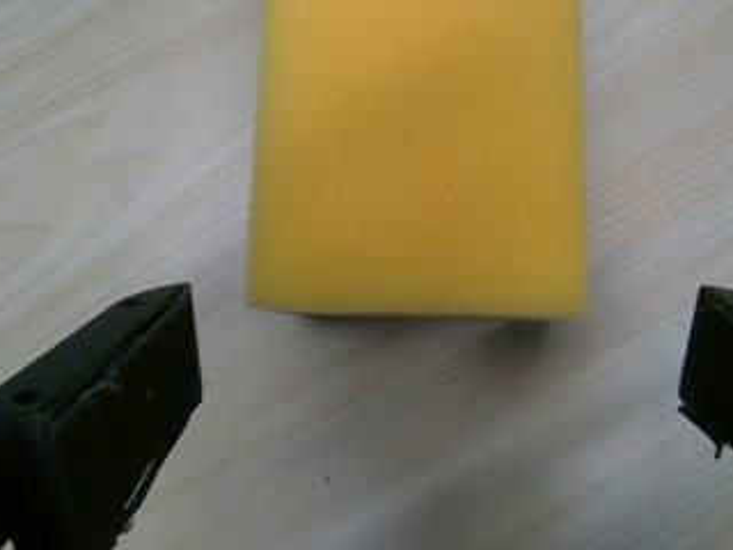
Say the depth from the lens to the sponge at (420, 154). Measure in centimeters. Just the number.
9.8
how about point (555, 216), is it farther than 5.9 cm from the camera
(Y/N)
Y.
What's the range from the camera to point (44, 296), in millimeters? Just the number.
150
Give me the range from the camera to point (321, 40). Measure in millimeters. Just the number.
103
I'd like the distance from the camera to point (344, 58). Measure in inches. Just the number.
4.0
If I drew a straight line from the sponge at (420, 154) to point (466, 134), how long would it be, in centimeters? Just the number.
1.0
